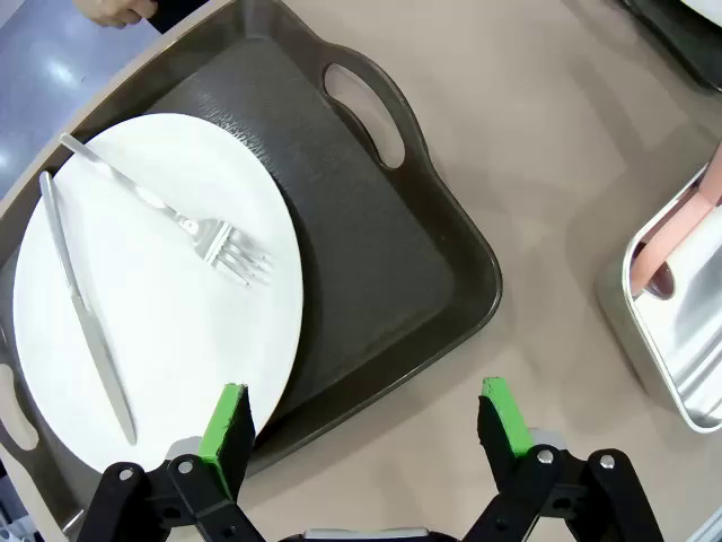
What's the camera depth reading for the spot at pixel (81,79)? 1349 mm
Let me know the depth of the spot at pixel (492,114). 248 mm
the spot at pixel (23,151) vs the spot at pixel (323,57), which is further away the spot at pixel (23,151)
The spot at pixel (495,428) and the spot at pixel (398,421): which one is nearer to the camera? the spot at pixel (495,428)
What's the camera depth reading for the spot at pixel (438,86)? 254 mm
